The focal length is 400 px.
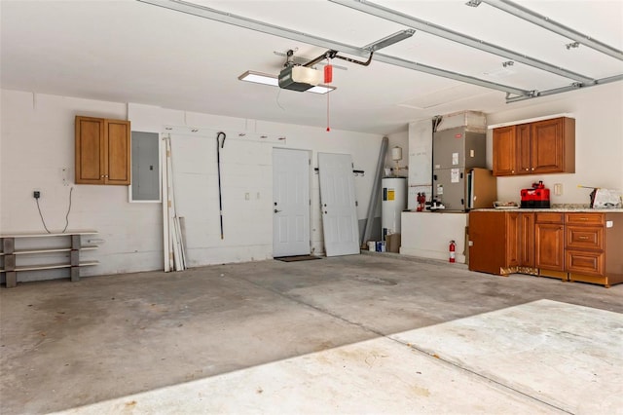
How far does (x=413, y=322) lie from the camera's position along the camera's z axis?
3.71 metres

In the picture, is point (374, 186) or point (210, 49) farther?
point (374, 186)

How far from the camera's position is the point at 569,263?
5.60 meters

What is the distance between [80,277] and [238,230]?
2.72m

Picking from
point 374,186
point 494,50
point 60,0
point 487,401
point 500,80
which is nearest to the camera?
point 487,401

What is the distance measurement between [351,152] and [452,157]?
2517 millimetres

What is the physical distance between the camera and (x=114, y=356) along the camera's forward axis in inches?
117

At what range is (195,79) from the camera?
5.39 m

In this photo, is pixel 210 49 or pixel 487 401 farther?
pixel 210 49

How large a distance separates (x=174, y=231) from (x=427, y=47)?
4.92 meters

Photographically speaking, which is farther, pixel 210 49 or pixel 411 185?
pixel 411 185

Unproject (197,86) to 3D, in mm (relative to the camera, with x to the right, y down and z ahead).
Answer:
(-1634, -1732, 5699)

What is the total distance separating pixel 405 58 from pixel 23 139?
5.54 meters

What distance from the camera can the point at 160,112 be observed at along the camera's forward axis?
6926mm

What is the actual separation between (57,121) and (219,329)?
4.66 m

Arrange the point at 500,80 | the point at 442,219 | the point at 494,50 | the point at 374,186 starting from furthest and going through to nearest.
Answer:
the point at 374,186 → the point at 442,219 → the point at 500,80 → the point at 494,50

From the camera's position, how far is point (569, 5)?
3373 millimetres

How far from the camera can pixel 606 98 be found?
5875mm

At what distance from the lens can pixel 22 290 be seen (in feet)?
17.2

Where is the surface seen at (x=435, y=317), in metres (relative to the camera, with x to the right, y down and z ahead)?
(1.21, 1.07, 3.90)

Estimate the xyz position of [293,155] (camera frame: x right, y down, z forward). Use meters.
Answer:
(-0.38, -1.11, 8.51)

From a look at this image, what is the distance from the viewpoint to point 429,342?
3184mm

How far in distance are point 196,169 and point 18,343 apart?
14.5ft
